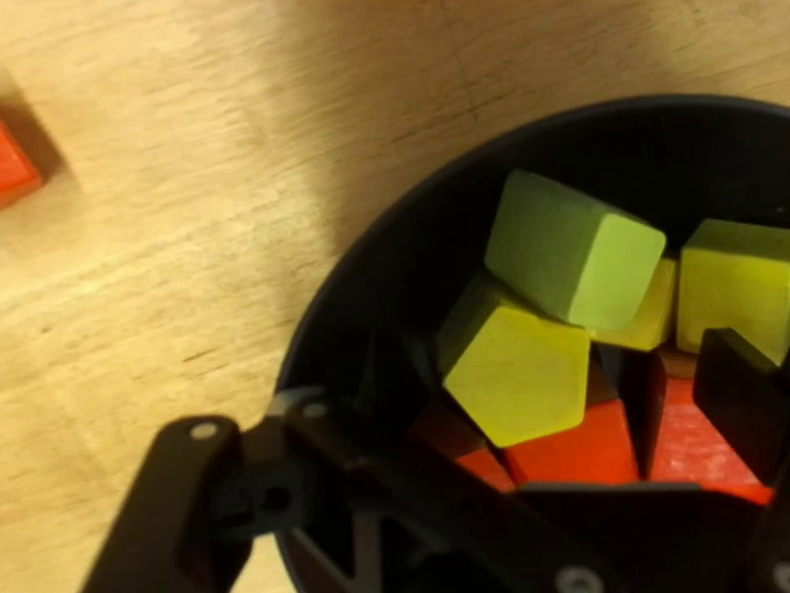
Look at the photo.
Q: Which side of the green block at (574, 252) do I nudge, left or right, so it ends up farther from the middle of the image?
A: left
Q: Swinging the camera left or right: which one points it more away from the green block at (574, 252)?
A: left
